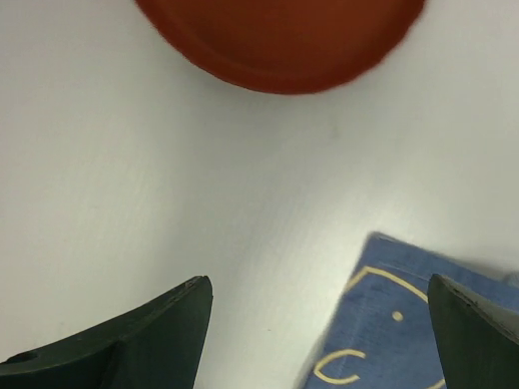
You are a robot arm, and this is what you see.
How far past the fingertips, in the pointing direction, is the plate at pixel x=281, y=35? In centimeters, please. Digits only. 14.9
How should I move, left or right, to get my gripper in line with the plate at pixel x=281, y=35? left
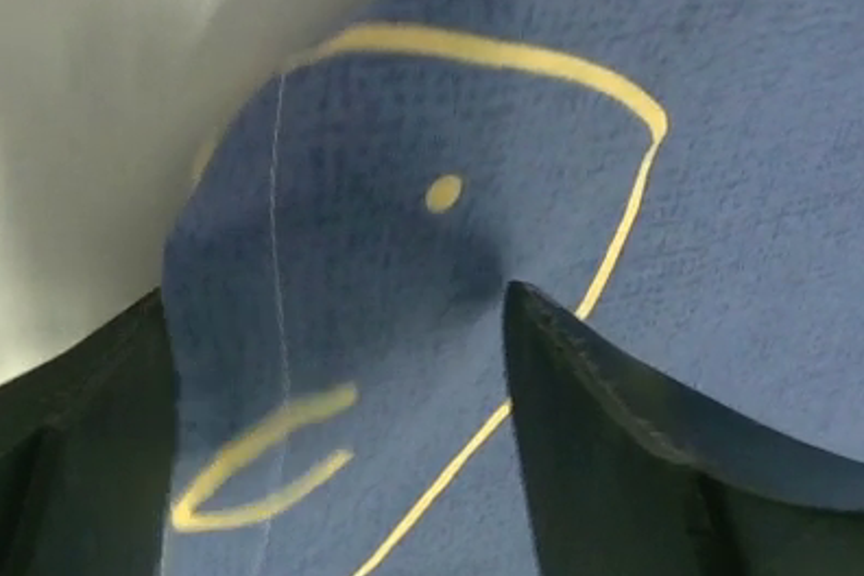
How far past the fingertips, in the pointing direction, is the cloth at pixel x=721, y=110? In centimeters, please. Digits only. 4.8
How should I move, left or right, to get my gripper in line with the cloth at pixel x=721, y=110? right
